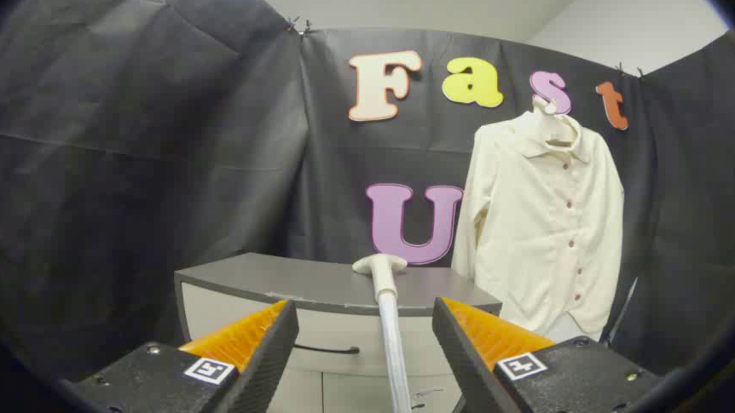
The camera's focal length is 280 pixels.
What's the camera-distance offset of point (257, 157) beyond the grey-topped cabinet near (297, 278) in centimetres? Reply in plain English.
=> From the viewpoint, point (257, 157) is farther than the grey-topped cabinet near (297, 278) by approximately 24.6 centimetres.
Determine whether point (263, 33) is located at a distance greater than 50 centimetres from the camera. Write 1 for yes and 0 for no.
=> 1
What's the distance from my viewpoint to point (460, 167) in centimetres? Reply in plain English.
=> Looking through the camera, point (460, 167) is about 88.3 centimetres away.
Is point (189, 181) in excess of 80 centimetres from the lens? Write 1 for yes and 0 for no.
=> 0
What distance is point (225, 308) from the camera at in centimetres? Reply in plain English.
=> The distance from the camera to point (225, 308) is 36.0 centimetres.
